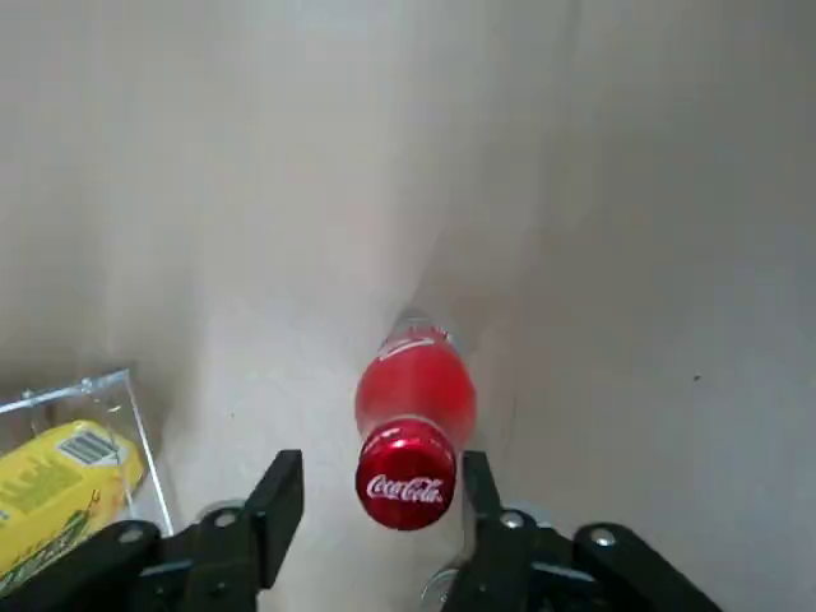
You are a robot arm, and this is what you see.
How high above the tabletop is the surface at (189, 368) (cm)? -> 0.0cm.
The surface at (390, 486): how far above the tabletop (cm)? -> 18.4cm.
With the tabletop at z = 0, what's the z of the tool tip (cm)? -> 16.0cm.
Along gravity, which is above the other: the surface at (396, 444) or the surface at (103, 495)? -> The surface at (396, 444).
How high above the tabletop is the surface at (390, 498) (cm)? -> 18.4cm.
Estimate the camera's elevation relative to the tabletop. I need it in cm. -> 31.0cm.
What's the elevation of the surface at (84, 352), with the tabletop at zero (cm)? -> 0.0cm.
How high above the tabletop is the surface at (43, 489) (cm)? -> 7.7cm.
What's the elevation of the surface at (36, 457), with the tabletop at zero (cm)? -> 6.1cm.
